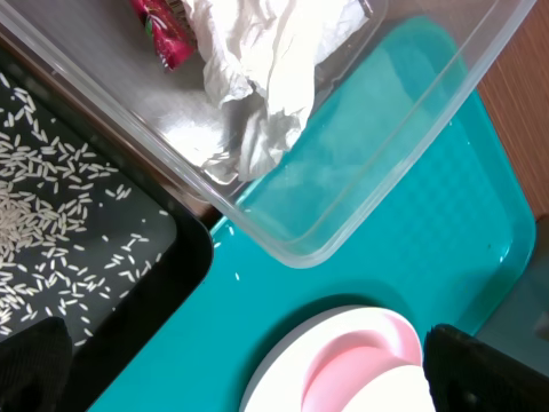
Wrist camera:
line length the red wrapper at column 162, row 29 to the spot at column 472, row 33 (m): 0.16
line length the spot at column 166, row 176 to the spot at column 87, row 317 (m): 0.10
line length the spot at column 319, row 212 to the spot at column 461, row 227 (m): 0.25
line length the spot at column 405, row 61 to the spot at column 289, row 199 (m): 0.15
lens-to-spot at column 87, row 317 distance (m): 0.22
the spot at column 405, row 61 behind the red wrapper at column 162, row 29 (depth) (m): 0.11
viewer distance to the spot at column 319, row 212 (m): 0.17
